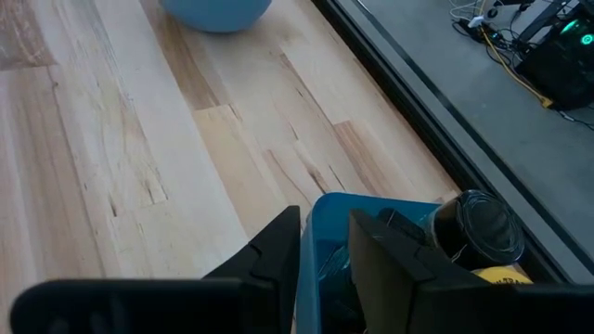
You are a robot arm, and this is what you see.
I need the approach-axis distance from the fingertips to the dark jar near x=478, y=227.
approximately 1.9 inches
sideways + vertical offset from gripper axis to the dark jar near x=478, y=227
right: 3.5 inches, down: 1.3 inches
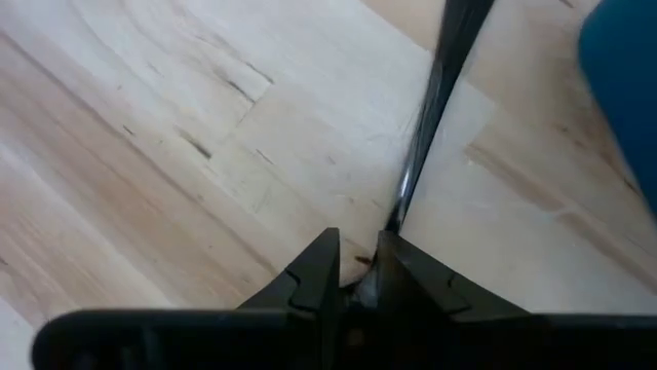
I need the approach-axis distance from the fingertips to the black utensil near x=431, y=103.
approximately 1.1 inches
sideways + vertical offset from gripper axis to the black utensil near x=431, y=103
right: 1.1 inches, up: 1.6 inches
